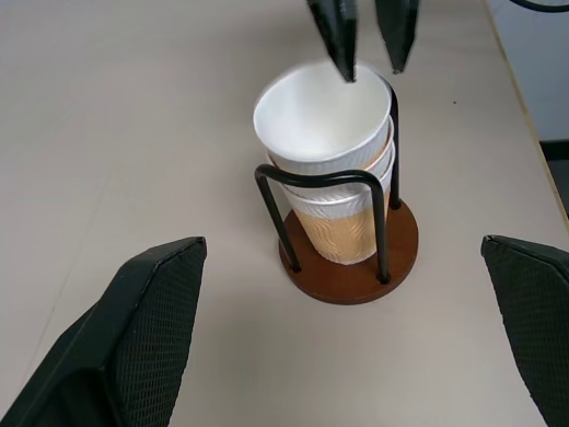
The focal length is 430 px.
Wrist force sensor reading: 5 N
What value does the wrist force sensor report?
5 N

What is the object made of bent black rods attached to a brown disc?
It is a holder for cups.

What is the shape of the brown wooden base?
The brown wooden base is round.

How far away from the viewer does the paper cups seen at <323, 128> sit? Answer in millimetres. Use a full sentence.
In camera coordinates, the paper cups seen at <323, 128> have a depth of 254 mm.

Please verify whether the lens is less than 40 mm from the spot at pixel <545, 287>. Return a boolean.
False

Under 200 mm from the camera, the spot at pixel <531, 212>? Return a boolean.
False

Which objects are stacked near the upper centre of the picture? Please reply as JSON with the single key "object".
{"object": "paper cups"}

